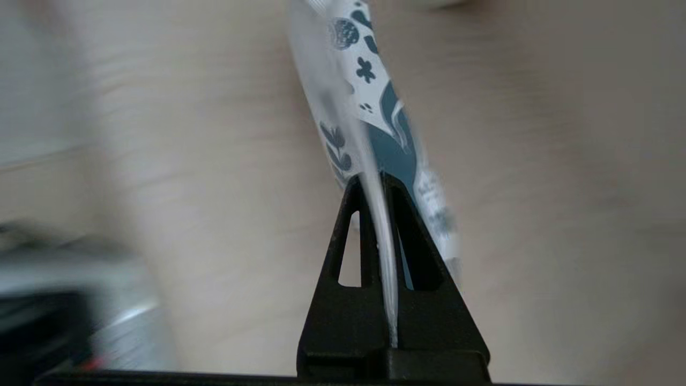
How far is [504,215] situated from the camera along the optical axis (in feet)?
0.763

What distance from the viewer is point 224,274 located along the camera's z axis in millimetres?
172

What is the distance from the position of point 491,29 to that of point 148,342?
0.372 metres

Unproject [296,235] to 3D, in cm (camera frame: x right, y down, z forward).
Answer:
(-2.7, 2.5, 19.2)

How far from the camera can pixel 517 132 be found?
0.909 feet

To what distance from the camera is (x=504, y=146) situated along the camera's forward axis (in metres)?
0.266

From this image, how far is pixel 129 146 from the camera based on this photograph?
7.83 inches

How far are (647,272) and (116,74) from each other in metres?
0.379

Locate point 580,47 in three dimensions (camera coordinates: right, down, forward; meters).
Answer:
(0.190, -0.115, 0.275)

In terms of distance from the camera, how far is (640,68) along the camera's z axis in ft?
0.797

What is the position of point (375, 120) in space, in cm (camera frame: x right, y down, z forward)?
(1.2, -2.7, 13.4)

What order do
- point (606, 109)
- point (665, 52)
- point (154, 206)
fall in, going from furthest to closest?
point (606, 109), point (665, 52), point (154, 206)

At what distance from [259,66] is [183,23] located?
0.062 metres

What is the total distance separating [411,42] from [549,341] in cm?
24.7

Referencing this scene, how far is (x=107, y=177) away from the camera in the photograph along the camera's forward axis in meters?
0.188

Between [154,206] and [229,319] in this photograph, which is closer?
[229,319]

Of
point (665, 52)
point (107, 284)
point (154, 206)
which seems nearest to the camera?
point (107, 284)

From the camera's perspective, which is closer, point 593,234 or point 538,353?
point 538,353

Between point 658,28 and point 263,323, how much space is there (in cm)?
31.0

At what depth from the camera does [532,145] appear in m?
0.273

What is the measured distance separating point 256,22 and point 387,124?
0.185 meters

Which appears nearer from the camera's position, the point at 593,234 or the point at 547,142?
the point at 593,234

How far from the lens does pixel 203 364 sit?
15.0 centimetres
